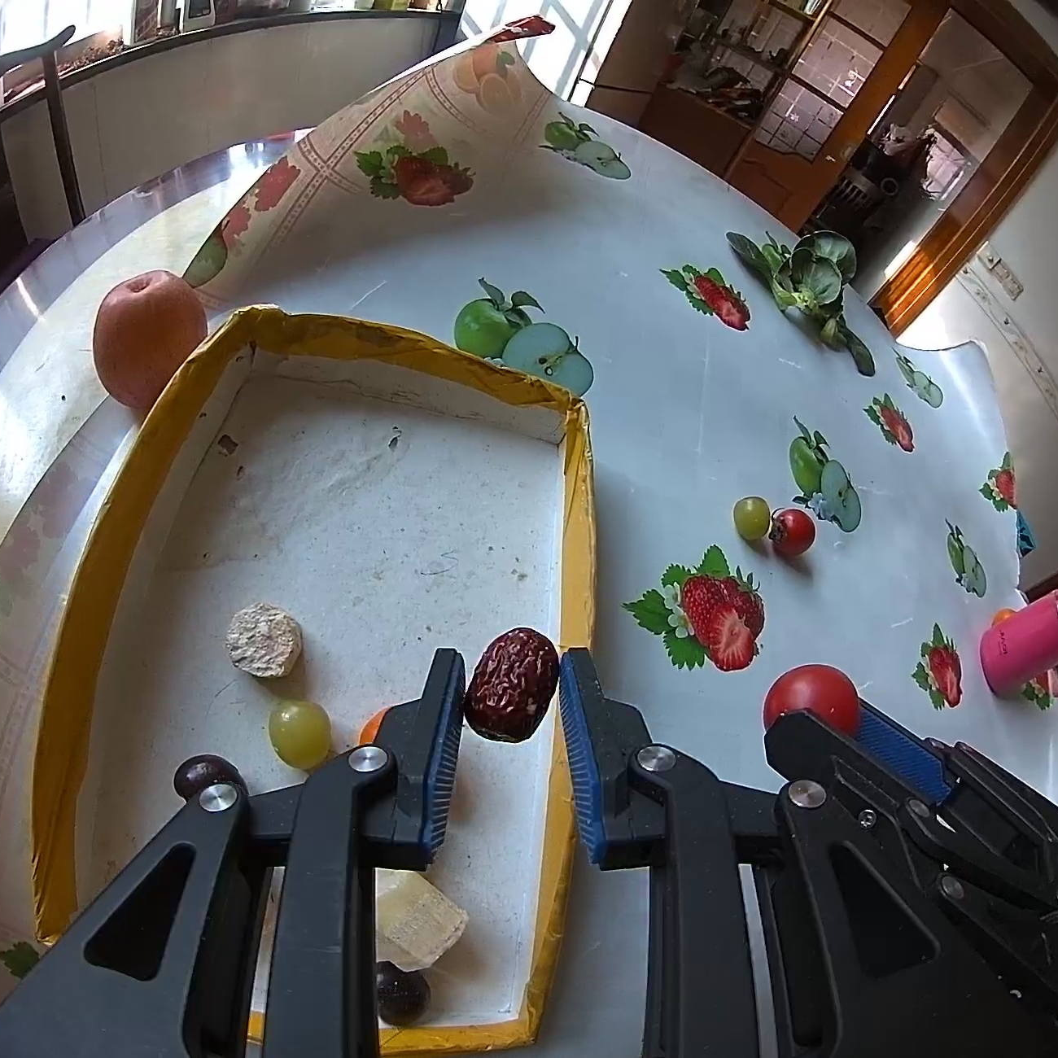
The vector from the yellow-rimmed white tray located at (392, 487) to the apple located at (152, 325) has a length of 15.2cm.
Measured from the camera, the yellow-rimmed white tray is 23.5cm away.
From the viewpoint of this photo, the wrinkled dark red date located at (514, 681) is 11.4cm away.
The span of the wrinkled dark red date located at (514, 681) from edge to edge is 2.0cm.
Comparing the apple located at (152, 325) with the green grape located at (297, 725), the nearer to the camera is the green grape.
